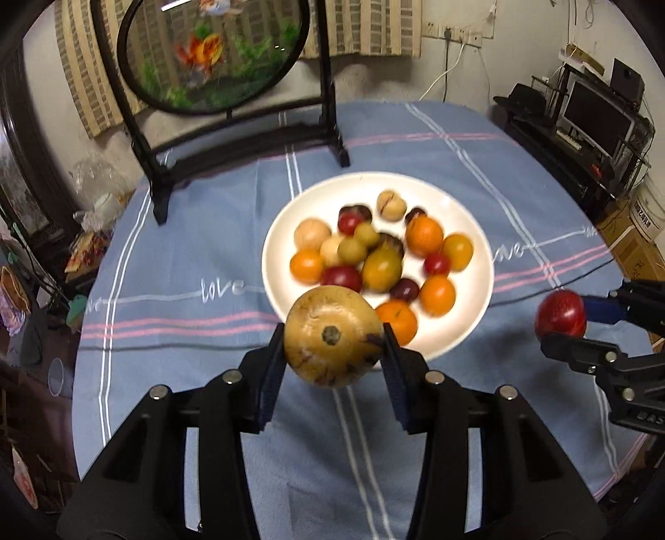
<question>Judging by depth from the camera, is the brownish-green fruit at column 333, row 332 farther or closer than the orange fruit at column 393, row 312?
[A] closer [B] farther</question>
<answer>[A] closer</answer>
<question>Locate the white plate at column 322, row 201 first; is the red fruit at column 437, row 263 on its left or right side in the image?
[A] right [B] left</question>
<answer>[A] right</answer>
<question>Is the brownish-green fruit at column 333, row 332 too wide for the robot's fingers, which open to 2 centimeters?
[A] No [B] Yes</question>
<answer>[B] Yes</answer>
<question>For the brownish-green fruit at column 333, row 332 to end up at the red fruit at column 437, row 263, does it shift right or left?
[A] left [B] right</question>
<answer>[B] right</answer>
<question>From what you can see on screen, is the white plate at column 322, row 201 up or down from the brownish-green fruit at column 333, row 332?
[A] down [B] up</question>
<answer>[B] up</answer>
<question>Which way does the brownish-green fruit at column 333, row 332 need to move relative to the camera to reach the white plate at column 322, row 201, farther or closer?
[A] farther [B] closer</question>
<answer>[A] farther</answer>
